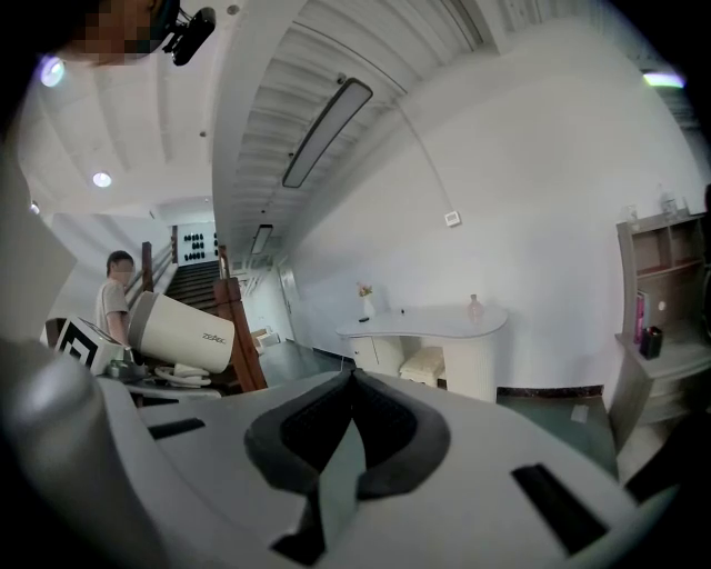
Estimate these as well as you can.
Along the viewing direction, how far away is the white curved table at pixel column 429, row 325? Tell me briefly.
Maybe 0.83 m.

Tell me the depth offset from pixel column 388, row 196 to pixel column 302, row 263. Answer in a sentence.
My estimate is 1.49 m.

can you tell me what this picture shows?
a fisheye view past a dark gripper into a white room with a curved desk against the wall, a shelf unit on the right, and a person near a staircase on the left.

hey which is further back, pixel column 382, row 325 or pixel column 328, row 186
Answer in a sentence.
I'd go with pixel column 328, row 186.

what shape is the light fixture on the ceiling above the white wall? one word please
rectangular

